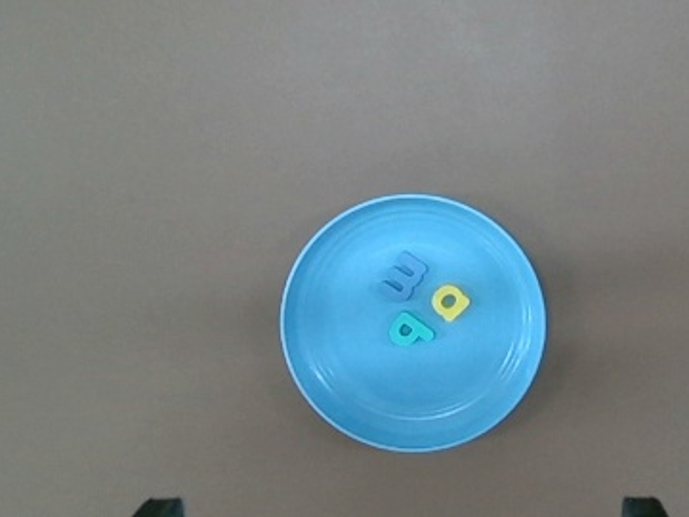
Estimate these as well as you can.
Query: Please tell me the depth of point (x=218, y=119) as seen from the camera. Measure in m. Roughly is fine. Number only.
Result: 0.57
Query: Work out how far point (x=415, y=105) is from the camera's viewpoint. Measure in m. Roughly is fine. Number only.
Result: 0.55
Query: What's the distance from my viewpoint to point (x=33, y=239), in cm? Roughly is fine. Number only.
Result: 61
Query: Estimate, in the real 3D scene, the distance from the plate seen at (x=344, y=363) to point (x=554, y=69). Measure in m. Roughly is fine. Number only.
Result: 0.27
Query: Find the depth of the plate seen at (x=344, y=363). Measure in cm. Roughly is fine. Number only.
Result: 58
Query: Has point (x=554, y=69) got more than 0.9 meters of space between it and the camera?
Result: no
